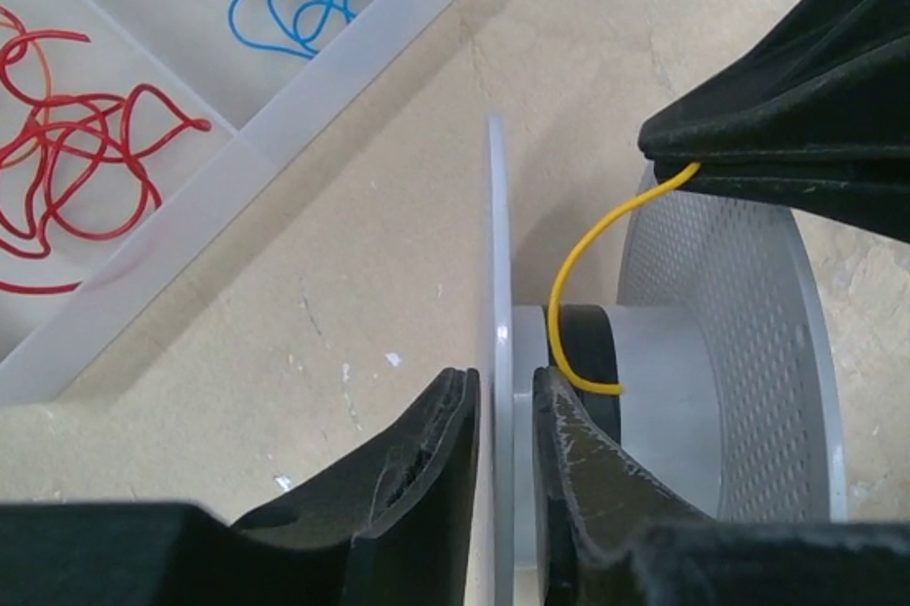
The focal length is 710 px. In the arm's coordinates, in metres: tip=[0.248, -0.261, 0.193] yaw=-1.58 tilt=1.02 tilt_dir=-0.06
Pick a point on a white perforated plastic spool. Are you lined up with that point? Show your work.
White perforated plastic spool: pixel (716, 263)
Where the gripper would land if lowered vertically: (504, 385)
Error right in the image ≈ 0.057 m
Error up in the image ≈ 0.034 m
Image right, in the arm's axes = (cos(yaw), sin(yaw)) = (cos(-1.58), sin(-1.58)) = (-0.009, -1.000)
Image up, in the arm's axes = (-sin(yaw), cos(yaw)) = (1.000, -0.009)
Move = error right * image right + error up * image up = 0.057 * (-0.009, -1.000) + 0.034 * (1.000, -0.009) = (0.033, -0.057) m
Goal = tip + move = (0.248, -0.261) + (0.033, -0.057) = (0.281, -0.318) m
Distance to move = sqrt(0.033^2 + (-0.057)^2) = 0.066 m
Lined up (within 0.02 m)? 0.066 >= 0.02, so no
